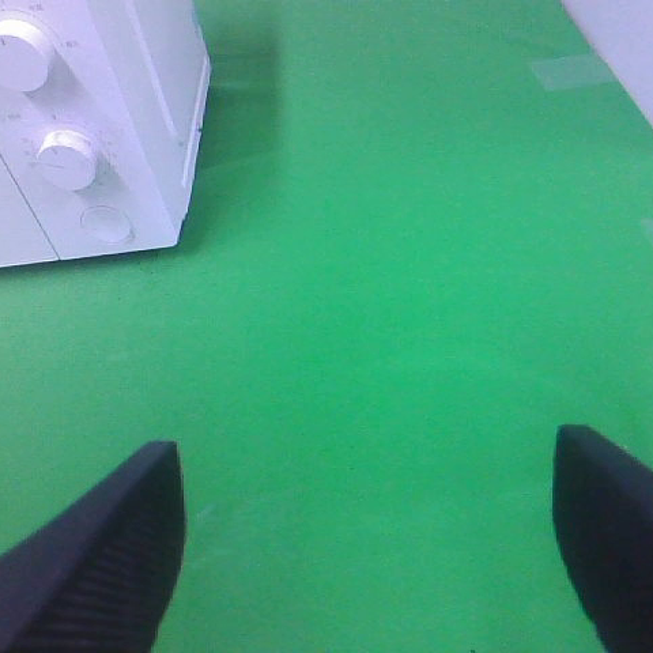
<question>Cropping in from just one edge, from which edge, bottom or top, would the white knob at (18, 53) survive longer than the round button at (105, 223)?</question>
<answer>bottom</answer>
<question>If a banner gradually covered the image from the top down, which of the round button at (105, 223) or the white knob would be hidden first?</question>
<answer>the white knob</answer>
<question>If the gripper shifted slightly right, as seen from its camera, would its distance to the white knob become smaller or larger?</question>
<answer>larger</answer>
